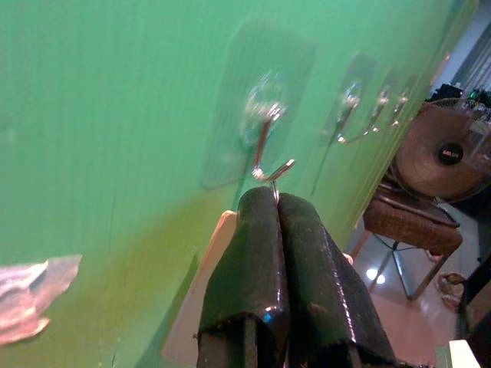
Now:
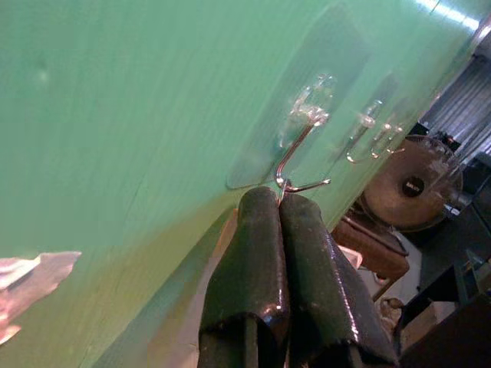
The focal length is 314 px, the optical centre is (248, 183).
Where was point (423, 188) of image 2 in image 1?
[463, 153]
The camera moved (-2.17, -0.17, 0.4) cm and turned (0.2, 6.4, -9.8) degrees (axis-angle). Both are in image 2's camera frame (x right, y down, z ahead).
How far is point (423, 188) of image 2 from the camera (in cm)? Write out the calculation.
Same point in image 1: (463, 153)
Lens distortion: small
Corrected for the turn = (463, 153) rotated by (-0.2, -6.4, 9.8) degrees = (417, 188)
Disparity in x = 417 − 423 = -6 px, too small to triangulate
Depth by eye ≈ 119.1 cm
